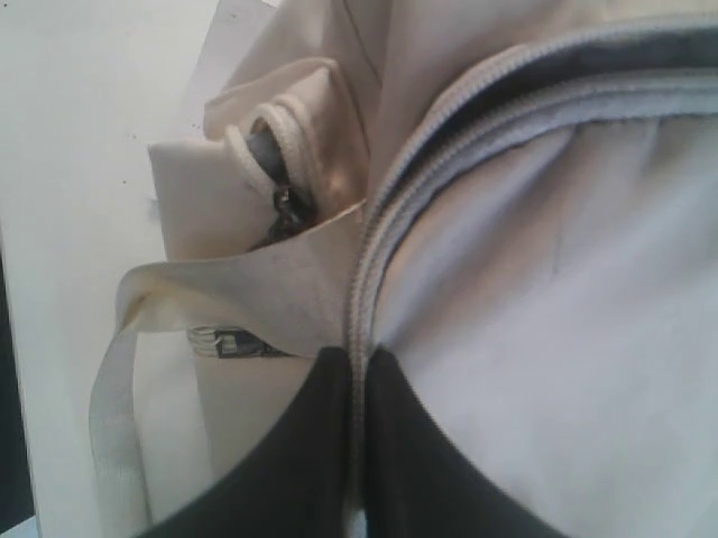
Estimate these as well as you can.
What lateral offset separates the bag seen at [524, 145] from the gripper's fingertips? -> 1.6in to the right
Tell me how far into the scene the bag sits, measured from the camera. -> approximately 5.1in
